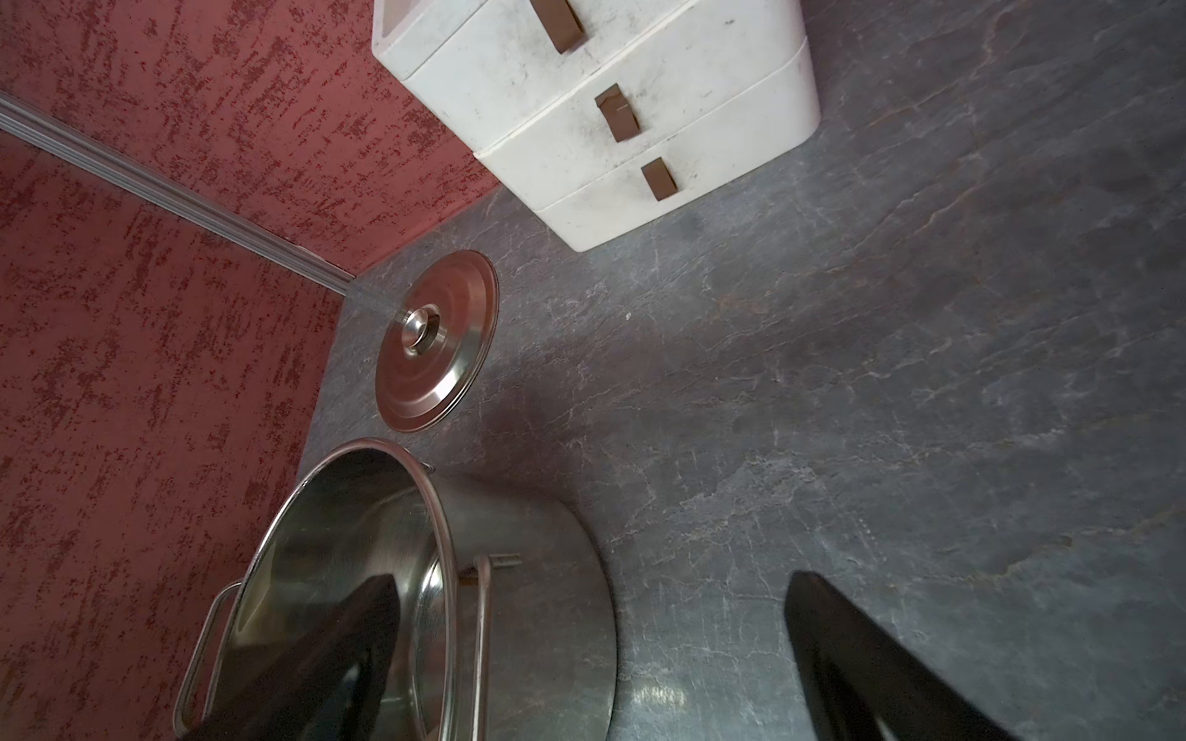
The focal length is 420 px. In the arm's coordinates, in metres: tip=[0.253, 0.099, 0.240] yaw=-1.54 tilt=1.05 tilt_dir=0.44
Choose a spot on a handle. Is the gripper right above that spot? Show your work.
Handle: pixel (508, 559)
Going straight down, the gripper lands at: (797, 589)
Error right in the picture ≈ -0.133 m
Error up in the picture ≈ 0.014 m
Picture right, in the arm's axes = (cos(yaw), sin(yaw)) = (cos(-1.54), sin(-1.54)) = (0.031, -1.000)
Picture up, in the arm's axes = (-sin(yaw), cos(yaw)) = (1.000, 0.031)
Move = error right × picture right + error up × picture up = -0.133 × (0.031, -1.000) + 0.014 × (1.000, 0.031) = (0.010, 0.133) m
Goal = tip + move = (0.253, 0.099) + (0.010, 0.133) = (0.263, 0.232) m
Length of the move = √(0.010² + 0.133²) = 0.133 m
Lined up (within 0.02 m)? 0.133 ≥ 0.02, so no
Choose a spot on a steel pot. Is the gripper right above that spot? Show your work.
Steel pot: pixel (521, 636)
Going straight down, the gripper lands at: (797, 589)
Error right in the picture ≈ -0.131 m
Error up in the picture ≈ -0.024 m
Picture right, in the arm's axes = (cos(yaw), sin(yaw)) = (cos(-1.54), sin(-1.54)) = (0.031, -1.000)
Picture up, in the arm's axes = (-sin(yaw), cos(yaw)) = (1.000, 0.031)
Move = error right × picture right + error up × picture up = -0.131 × (0.031, -1.000) + (-0.024) × (1.000, 0.031) = (-0.028, 0.130) m
Goal = tip + move = (0.253, 0.099) + (-0.028, 0.130) = (0.225, 0.229) m
Length of the move = √((-0.028)² + 0.130²) = 0.133 m
Lined up (within 0.02 m)? 0.133 ≥ 0.02, so no
